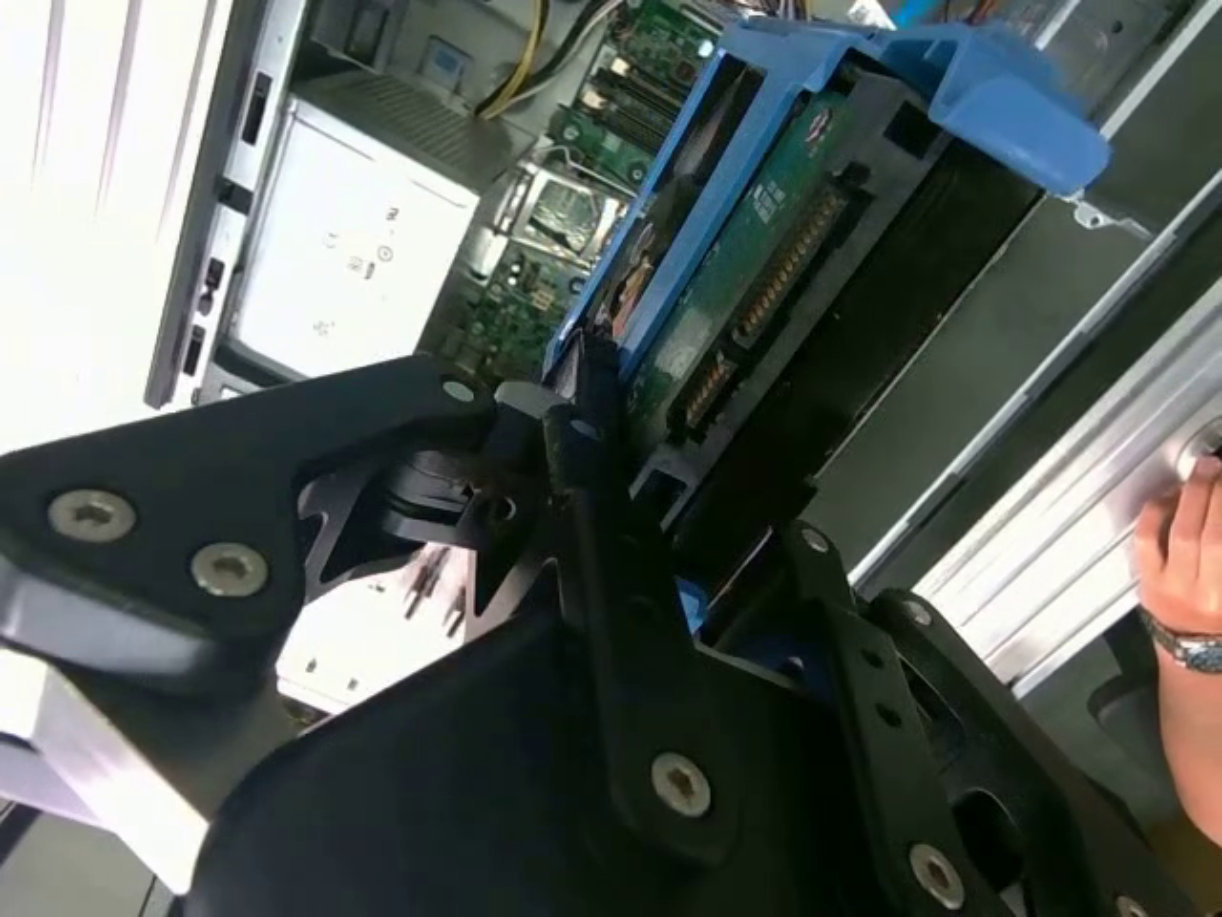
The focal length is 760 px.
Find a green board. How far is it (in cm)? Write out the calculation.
Position in the image: (766, 218)
Opposite edges: (631, 432), (841, 97)
Span in pixels = √((841 − 631)² + (432 − 97)²) = 395 px
Real span ≈ 6.2 cm
Depth = focal length × real span / span in pixels = 760 × 6.2 / 395 = 11.9 cm
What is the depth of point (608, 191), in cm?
42.7
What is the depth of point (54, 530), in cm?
6.3
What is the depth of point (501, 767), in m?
0.066
